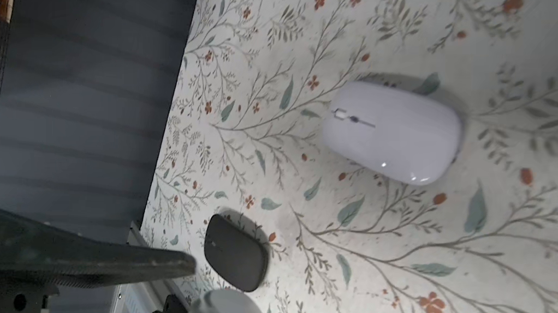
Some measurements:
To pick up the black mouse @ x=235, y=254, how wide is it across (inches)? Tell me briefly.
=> I'd put it at 2 inches.
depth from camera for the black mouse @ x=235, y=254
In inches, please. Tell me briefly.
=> 16 inches.
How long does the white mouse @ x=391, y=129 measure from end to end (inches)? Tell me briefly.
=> My estimate is 4 inches.
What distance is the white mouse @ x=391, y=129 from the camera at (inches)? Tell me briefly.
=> Approximately 10 inches.
